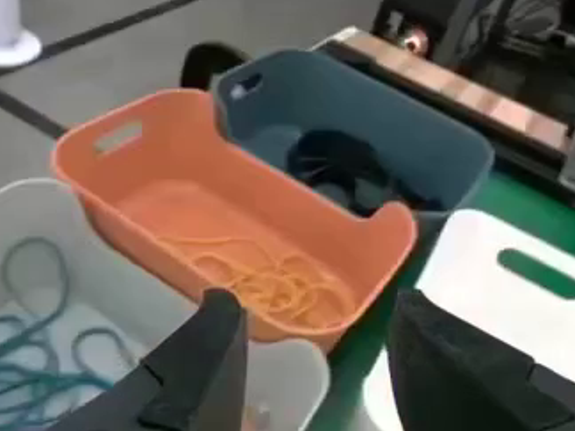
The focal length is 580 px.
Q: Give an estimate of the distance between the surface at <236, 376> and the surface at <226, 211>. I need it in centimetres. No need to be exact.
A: Approximately 36 centimetres
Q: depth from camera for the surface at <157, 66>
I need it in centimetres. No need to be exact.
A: Approximately 218 centimetres
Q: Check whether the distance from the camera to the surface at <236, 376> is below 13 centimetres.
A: Yes
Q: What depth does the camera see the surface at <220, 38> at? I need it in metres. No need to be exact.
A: Approximately 2.46 metres
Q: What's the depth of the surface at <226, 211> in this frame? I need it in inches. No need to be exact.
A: Approximately 17 inches
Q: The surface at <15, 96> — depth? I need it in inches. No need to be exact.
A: Approximately 73 inches
